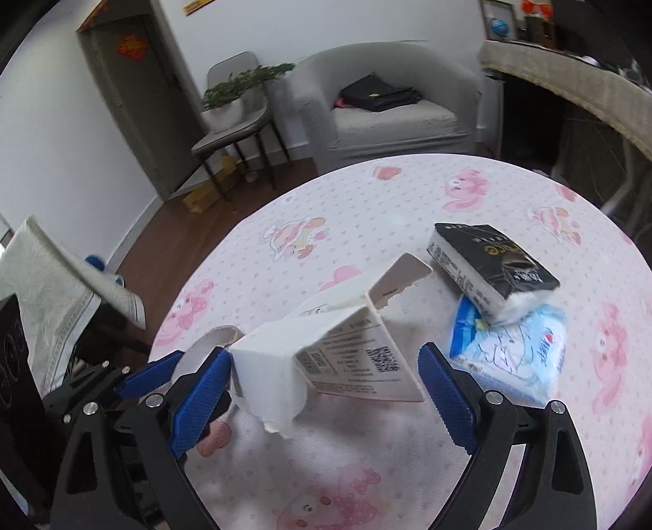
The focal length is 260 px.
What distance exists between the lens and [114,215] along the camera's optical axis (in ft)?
4.704

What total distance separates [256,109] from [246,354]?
1.448 m

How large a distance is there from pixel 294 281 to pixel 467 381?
5.42 inches

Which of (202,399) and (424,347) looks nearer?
(202,399)

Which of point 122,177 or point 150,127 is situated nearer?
point 122,177

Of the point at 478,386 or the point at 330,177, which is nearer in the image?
the point at 478,386

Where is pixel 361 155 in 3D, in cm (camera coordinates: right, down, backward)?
(12.8, -40.2, -86.5)

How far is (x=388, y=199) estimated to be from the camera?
22.5 cm

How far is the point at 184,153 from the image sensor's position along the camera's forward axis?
6.780ft

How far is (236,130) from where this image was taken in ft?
3.360

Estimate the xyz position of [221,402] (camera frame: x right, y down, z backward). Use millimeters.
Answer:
(-60, 78, -121)

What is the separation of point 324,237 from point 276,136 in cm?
140.2

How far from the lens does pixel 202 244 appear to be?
4.036ft

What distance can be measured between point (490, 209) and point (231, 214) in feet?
4.432

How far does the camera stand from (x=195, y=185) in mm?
1908

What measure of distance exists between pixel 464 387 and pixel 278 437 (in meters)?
0.101

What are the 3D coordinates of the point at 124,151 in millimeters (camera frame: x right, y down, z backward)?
(-1644, -960, -1439)

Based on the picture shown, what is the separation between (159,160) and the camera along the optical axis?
1.783m

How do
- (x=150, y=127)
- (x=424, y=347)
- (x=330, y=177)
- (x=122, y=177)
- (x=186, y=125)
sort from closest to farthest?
(x=424, y=347) → (x=330, y=177) → (x=122, y=177) → (x=150, y=127) → (x=186, y=125)

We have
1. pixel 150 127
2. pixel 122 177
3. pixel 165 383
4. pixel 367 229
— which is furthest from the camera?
pixel 150 127

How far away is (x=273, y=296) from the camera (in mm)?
183

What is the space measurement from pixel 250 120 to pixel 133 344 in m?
1.068

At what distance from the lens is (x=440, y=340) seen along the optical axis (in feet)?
0.426
